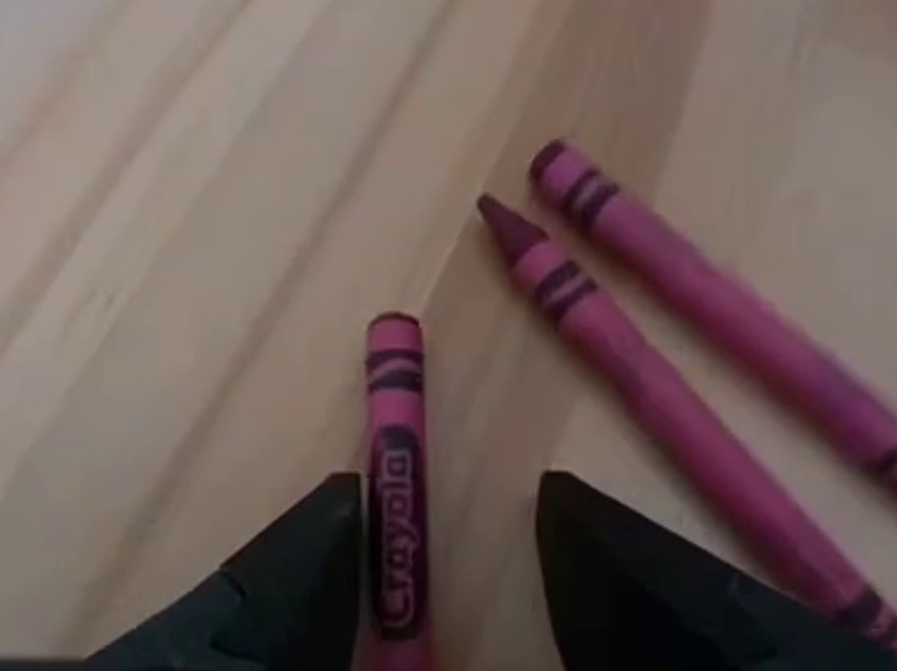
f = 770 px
Which sits closer to the frame's left border: the maroon crayon at pixel (394,337) or the magenta crayon at pixel (881,443)?
The maroon crayon
Seen from the reverse side of a transparent slide of this photo, which side of the maroon crayon at pixel (394,337) is the magenta crayon at pixel (881,443) on: right or left?
Left
If you read the image row by row starting at the top edge, which of the magenta crayon at pixel (881,443) or the maroon crayon at pixel (394,337) comes up first?
The maroon crayon
Suppose the image is rotated 180 degrees. Which of the magenta crayon at pixel (881,443) or the maroon crayon at pixel (394,337) would end up nearer the bottom edge?
The maroon crayon
